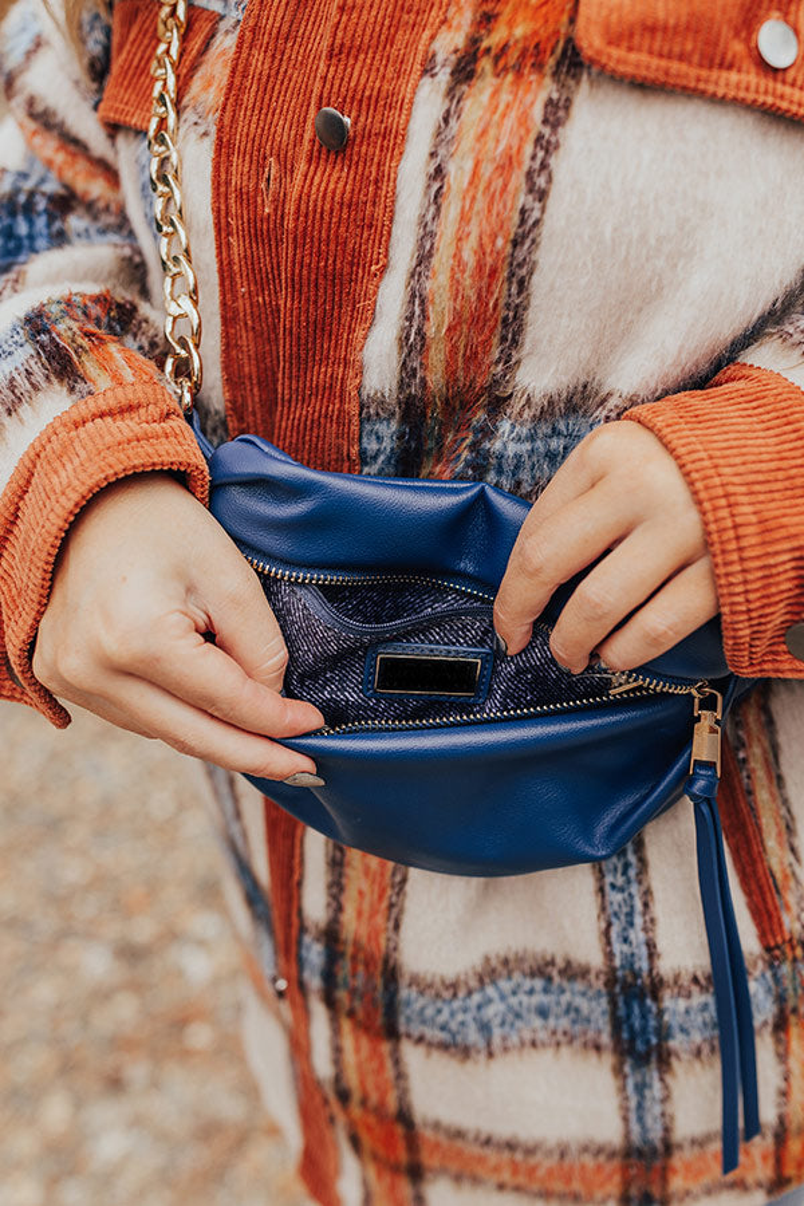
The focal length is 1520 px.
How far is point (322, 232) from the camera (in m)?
0.655
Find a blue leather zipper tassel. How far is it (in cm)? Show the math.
Position in the image: (726, 974)
Endpoints: (698, 761), (734, 1167)
Size in pixels = sqrt((734 - 698)^2 + (1167 - 761)^2) = 408 px
Physical size ≈ 18.4 cm
Distance from the camera = focal length * physical size / size in pixels = 1520 * 18.4 / 408 = 68.5 cm
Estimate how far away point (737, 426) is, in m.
0.595
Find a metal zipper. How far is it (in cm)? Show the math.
Position in the image: (465, 718)
Endpoints: (248, 562), (718, 726)
Size in pixels = sqrt((718 - 248)^2 + (726 - 562)^2) = 498 px
Physical size ≈ 21.8 cm
Distance from the camera = focal length * physical size / size in pixels = 1520 * 21.8 / 498 = 66.5 cm
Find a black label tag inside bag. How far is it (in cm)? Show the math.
Position in the image: (428, 673)
Endpoints: (374, 673), (480, 674)
Size in pixels = sqrt((480 - 374)^2 + (674 - 673)^2) = 106 px
Physical size ≈ 4.7 cm
Distance from the camera = focal length * physical size / size in pixels = 1520 * 4.7 / 106 = 67.4 cm
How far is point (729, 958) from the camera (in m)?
0.685
